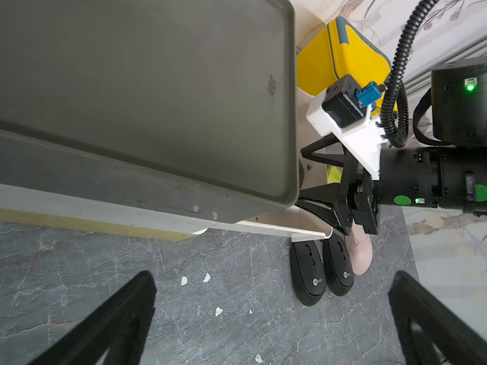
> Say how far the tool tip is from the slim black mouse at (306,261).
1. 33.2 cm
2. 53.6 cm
1
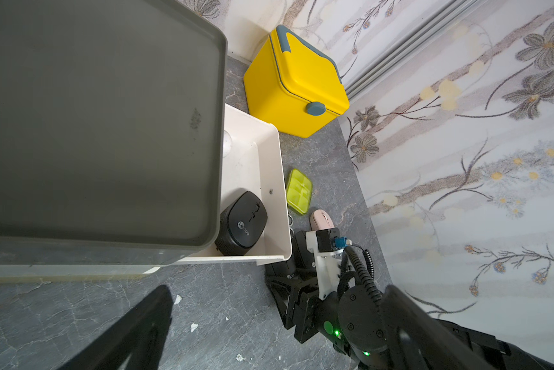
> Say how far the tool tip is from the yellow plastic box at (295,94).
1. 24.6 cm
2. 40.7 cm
2
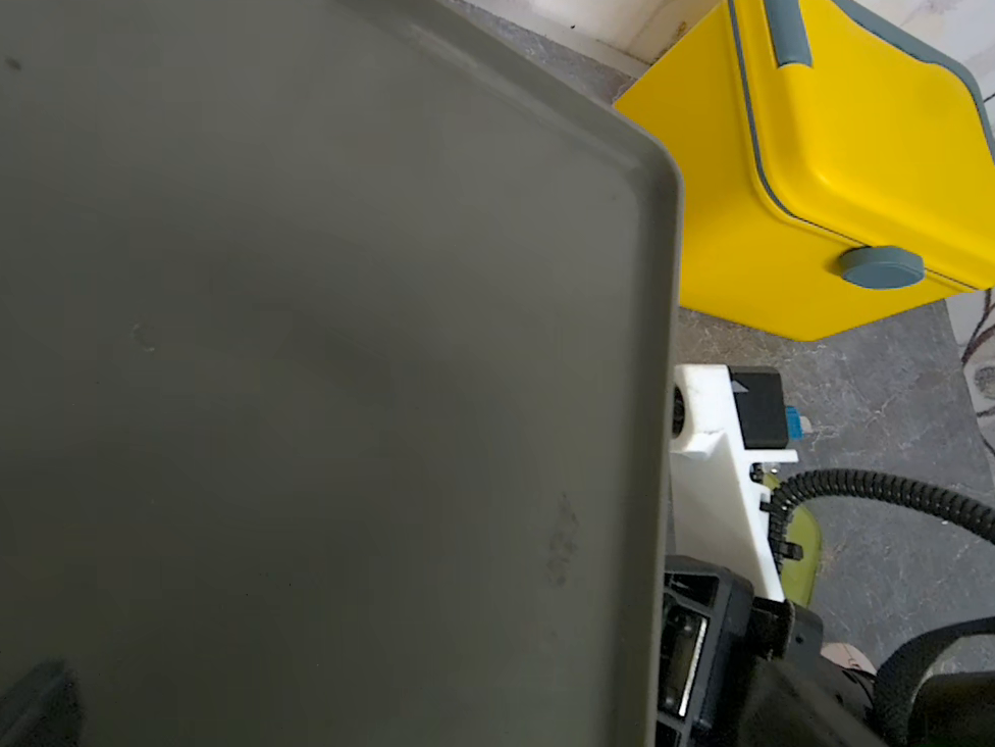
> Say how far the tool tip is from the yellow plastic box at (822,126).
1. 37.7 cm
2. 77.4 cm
1
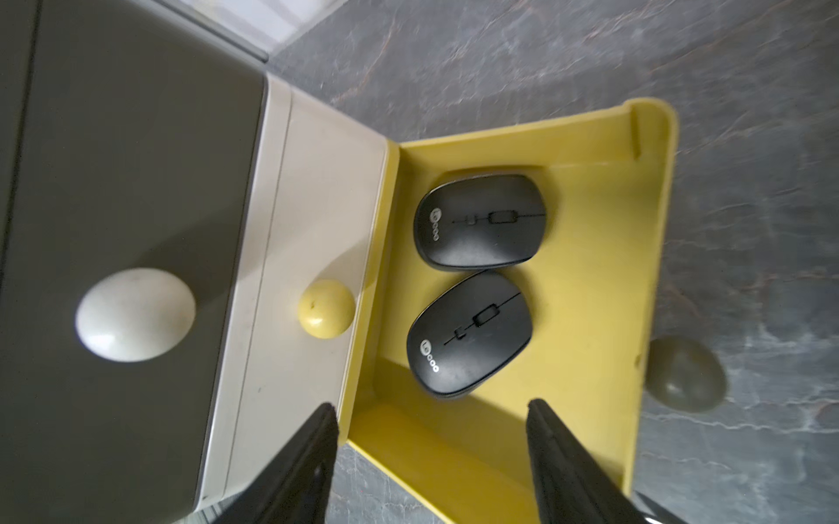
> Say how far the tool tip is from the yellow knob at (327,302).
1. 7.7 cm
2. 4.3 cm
1
